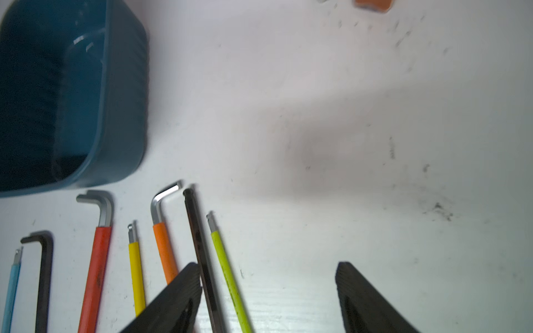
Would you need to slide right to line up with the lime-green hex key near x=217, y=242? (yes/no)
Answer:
no
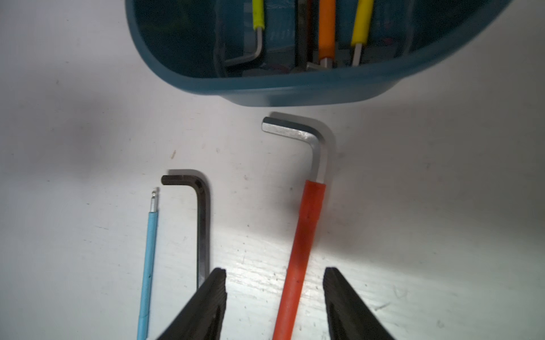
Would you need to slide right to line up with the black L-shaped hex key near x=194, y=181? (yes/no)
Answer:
no
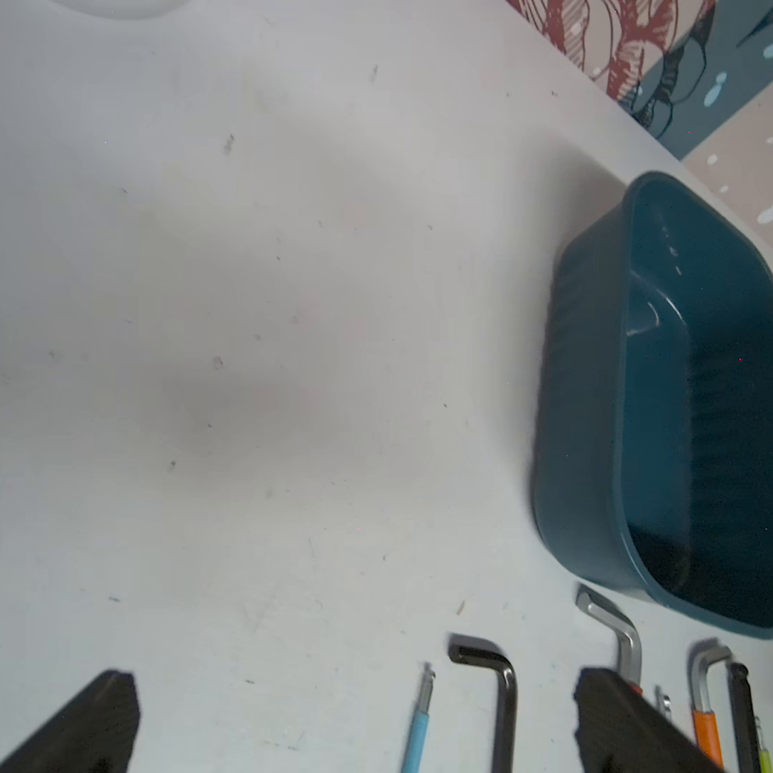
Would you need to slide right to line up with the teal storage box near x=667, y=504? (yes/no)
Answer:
yes
